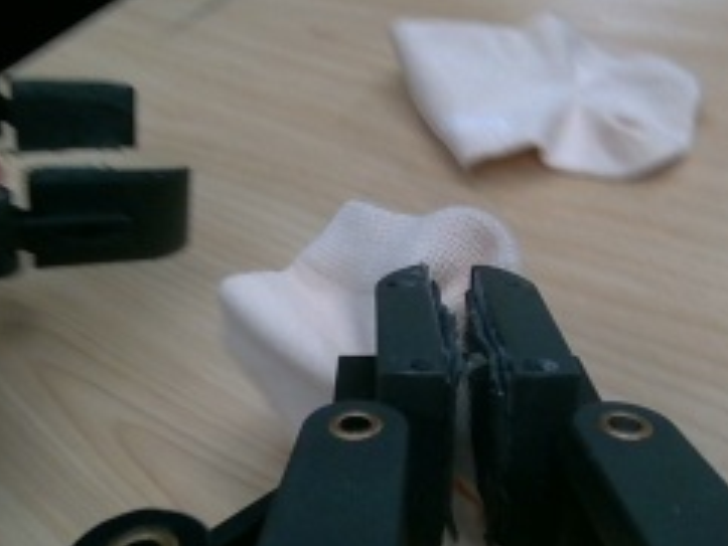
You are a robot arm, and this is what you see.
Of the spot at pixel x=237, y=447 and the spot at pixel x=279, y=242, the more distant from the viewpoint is the spot at pixel x=279, y=242.
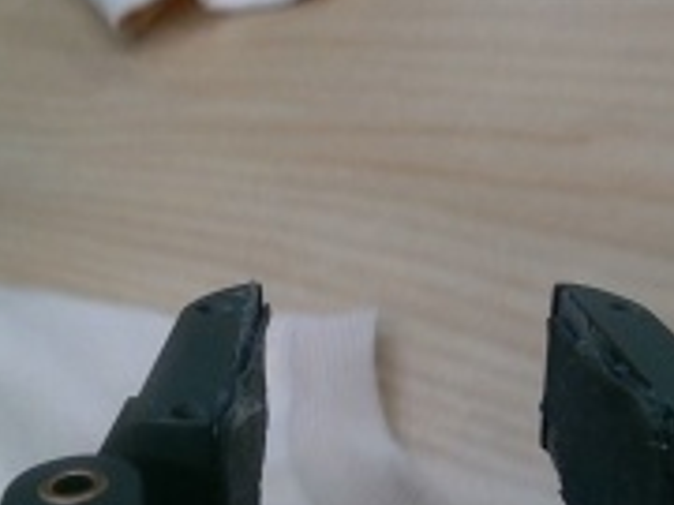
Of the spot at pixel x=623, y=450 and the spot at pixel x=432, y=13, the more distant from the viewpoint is the spot at pixel x=432, y=13.
